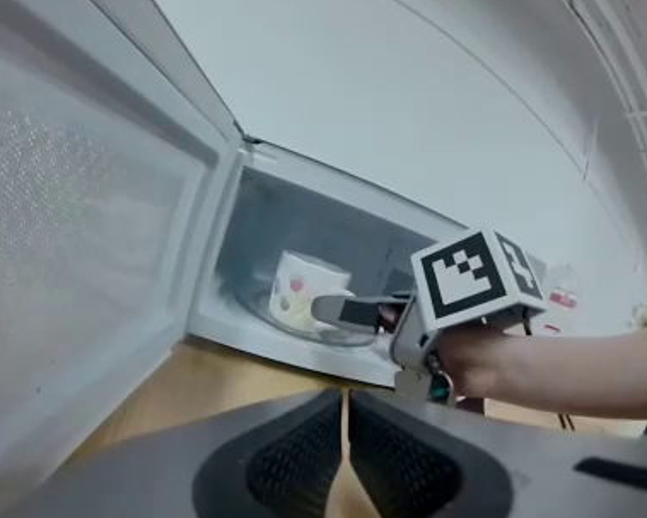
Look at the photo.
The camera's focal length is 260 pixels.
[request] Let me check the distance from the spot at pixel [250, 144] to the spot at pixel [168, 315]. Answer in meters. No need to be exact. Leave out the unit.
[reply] 0.20
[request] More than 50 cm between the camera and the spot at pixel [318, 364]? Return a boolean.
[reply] false
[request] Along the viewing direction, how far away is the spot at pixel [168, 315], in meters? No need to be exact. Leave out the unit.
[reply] 0.23
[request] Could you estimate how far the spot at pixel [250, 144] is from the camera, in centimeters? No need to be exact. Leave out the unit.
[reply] 27
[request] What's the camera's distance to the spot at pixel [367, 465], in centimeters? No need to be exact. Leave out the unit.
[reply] 8
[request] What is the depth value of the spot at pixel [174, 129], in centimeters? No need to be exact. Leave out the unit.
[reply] 15
